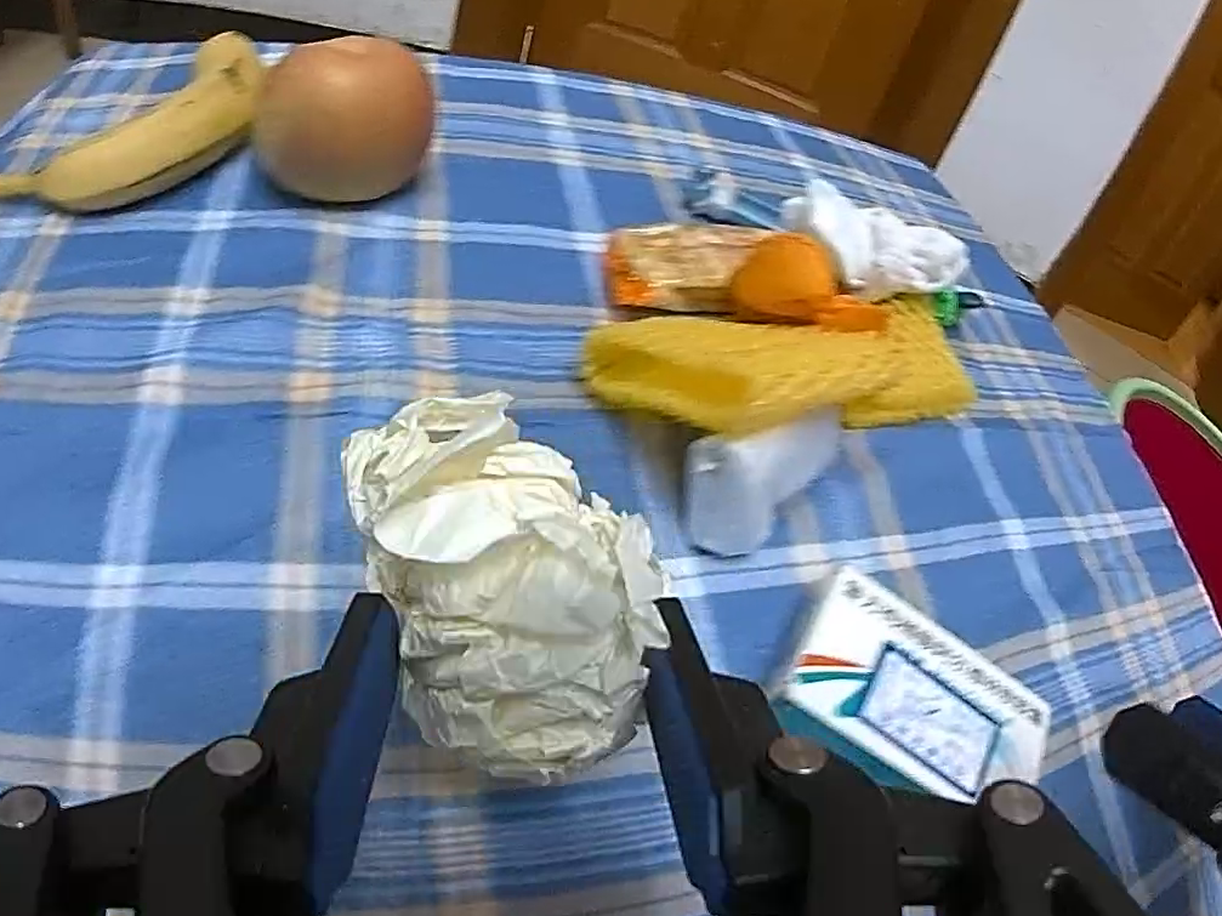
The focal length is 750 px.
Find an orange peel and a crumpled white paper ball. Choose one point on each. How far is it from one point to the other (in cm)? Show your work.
Orange peel: pixel (789, 278), depth ≈ 22.7 cm
Crumpled white paper ball: pixel (512, 592), depth ≈ 10.5 cm
Offset in the image plane ≈ 11.2 cm
Depth offset = 22.7 - 10.5 = 12.2 cm
Total distance = sqrt(offset in the image plane^2 + depth offset^2) = sqrt(11.2^2 + 12.2^2) = 16.6 cm
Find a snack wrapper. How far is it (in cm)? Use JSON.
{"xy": [681, 260], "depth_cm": 27.3}
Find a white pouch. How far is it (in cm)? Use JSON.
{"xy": [748, 484], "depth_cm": 19.0}
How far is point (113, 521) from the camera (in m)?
0.17
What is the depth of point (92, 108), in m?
0.30
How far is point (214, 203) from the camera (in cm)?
26.4
